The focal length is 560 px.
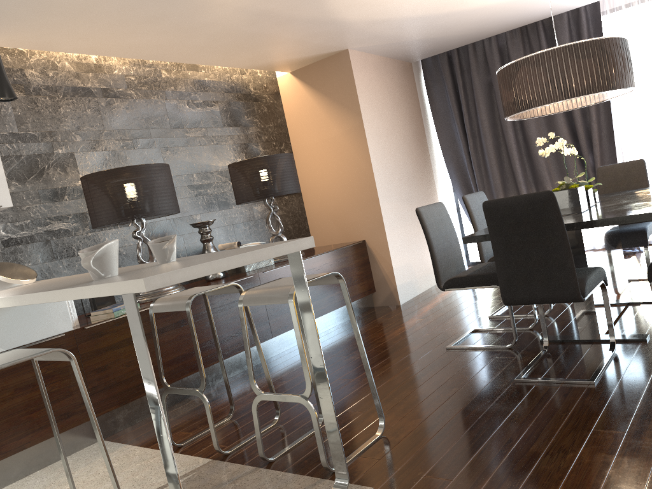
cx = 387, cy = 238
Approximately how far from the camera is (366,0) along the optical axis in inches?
161

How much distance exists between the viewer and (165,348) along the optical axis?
3.69 metres

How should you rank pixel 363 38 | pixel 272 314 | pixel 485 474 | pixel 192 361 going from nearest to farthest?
1. pixel 485 474
2. pixel 192 361
3. pixel 272 314
4. pixel 363 38

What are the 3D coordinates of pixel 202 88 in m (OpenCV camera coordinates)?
(-1.67, -1.36, 5.05)

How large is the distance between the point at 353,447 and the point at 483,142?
14.8 feet

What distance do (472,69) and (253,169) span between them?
290cm

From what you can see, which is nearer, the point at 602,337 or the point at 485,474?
the point at 485,474

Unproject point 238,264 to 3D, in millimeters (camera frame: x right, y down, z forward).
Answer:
(-490, 84, 1839)

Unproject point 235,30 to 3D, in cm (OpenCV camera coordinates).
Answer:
(-113, -155, 416)

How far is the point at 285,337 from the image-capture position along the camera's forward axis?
4617 millimetres

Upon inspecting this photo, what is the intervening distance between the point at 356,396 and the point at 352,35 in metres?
3.16

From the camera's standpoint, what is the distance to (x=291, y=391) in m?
3.51

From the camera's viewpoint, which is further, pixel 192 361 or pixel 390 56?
pixel 390 56

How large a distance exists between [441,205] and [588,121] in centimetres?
284

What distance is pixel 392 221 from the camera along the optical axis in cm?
557

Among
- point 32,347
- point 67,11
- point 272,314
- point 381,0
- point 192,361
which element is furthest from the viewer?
point 272,314

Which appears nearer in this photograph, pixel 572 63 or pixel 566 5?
pixel 572 63

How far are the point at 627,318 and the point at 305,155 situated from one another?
353cm

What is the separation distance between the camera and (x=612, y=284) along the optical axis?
11.9ft

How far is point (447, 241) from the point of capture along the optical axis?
3.85m

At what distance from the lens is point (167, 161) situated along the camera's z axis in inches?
184

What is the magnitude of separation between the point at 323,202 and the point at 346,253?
0.75 metres

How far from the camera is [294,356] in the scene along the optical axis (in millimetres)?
4346
